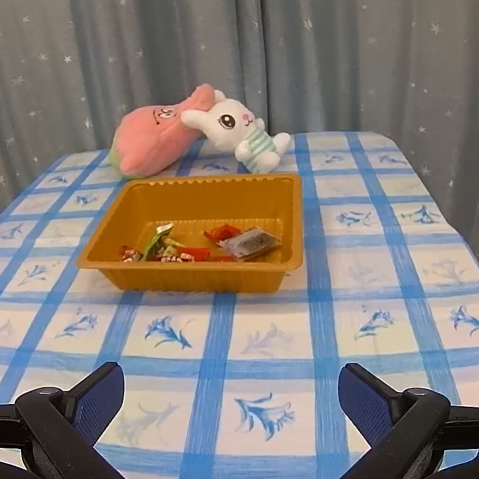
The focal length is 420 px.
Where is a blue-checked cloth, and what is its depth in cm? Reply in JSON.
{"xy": [231, 381], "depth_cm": 41.3}
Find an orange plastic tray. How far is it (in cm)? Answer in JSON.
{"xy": [196, 205], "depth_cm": 64.1}
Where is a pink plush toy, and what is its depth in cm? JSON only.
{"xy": [152, 136], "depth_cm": 74.2}
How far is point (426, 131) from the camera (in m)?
0.930
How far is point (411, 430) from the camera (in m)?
0.073
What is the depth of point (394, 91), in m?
0.897
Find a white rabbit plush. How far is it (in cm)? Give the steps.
Position in the image: (231, 126)
Endpoints: (206, 111), (280, 159)
Apparent span = sqrt((280 - 206)^2 + (159 - 111)^2) = 88 px
Real span ≈ 15.6 cm
Depth = focal length * real span / apparent span = 420 * 15.6 / 88 = 74.5 cm
